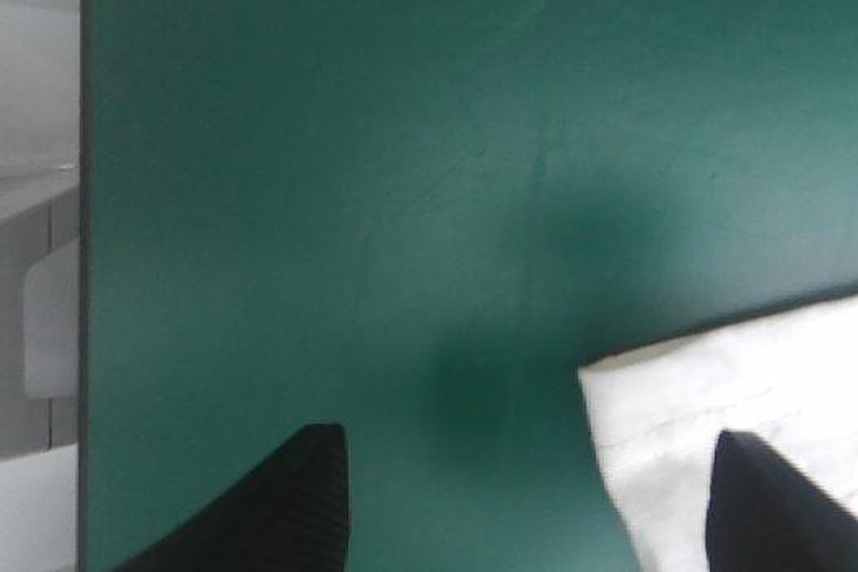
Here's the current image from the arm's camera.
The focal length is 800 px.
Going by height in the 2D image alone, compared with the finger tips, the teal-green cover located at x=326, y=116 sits higher.
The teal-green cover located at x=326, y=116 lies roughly 8.5 cm from the fingertips.
